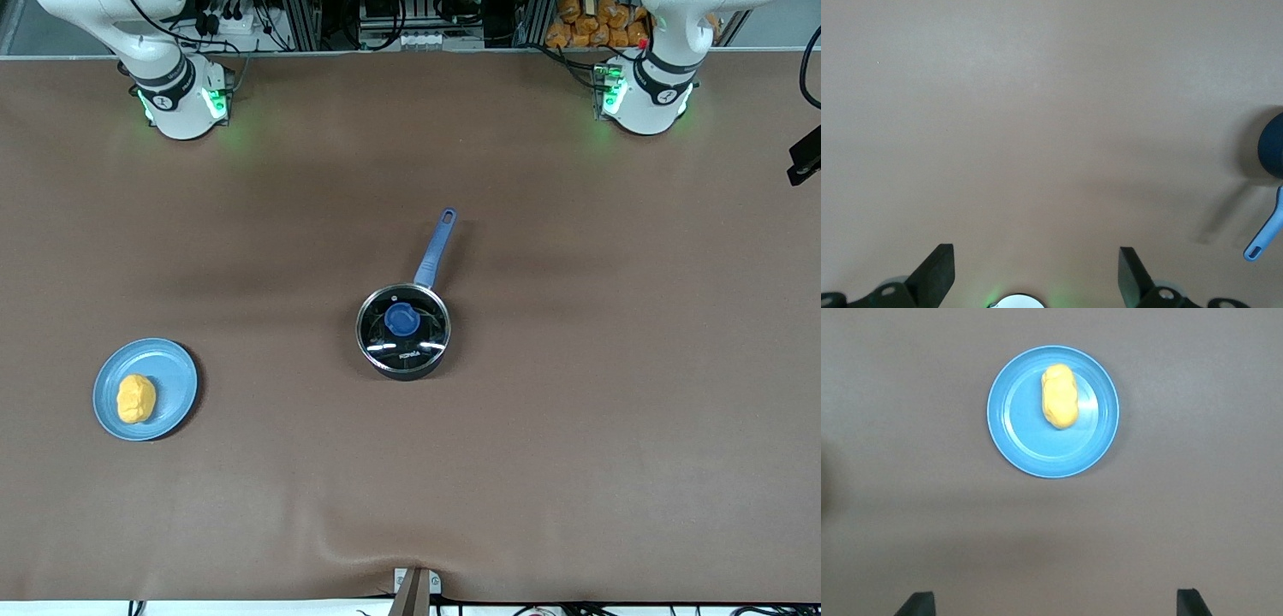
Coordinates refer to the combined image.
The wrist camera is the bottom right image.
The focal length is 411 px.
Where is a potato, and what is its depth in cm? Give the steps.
Location: (1057, 397)
Edges: (1058, 364), (1061, 428)
Apparent span = sqrt((1061 - 1058)^2 + (428 - 364)^2) = 64 px
True span: about 9.2 cm
Distance from the camera = focal length * true span / apparent span = 411 * 9.2 / 64 = 59.1 cm
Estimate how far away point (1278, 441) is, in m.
0.632
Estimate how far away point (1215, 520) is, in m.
0.638
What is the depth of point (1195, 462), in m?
0.635
